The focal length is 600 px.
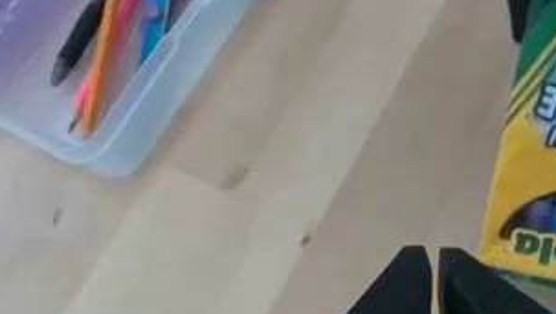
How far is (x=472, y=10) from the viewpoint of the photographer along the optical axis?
278 mm

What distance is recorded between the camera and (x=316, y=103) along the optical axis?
0.951ft

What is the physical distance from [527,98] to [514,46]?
0.107 metres

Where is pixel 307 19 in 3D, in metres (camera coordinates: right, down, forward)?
(0.017, -0.073, 0.318)

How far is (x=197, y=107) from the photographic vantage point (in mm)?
320

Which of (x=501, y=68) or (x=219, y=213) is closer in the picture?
(x=501, y=68)

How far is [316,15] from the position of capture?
31.7 centimetres

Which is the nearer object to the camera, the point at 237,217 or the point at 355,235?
the point at 355,235

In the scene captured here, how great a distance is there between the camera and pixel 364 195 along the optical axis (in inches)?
10.12

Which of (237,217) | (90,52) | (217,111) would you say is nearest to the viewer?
(237,217)

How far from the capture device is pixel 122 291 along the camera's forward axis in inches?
11.21

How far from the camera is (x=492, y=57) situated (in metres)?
0.262

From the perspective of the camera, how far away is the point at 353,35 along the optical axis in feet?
0.985

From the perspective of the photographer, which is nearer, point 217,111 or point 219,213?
point 219,213

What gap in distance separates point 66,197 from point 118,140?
5.7 centimetres

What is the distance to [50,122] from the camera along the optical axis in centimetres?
34.6

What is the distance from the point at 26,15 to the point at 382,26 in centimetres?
20.9

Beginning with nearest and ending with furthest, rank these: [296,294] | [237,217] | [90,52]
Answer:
[296,294] → [237,217] → [90,52]

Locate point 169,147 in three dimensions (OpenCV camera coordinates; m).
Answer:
(-0.053, -0.005, 0.314)

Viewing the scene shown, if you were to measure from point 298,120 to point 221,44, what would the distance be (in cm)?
7.1

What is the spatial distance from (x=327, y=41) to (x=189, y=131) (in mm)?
84

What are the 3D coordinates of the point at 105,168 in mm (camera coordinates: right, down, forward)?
(-79, 5, 296)

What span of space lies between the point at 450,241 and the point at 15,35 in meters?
0.276
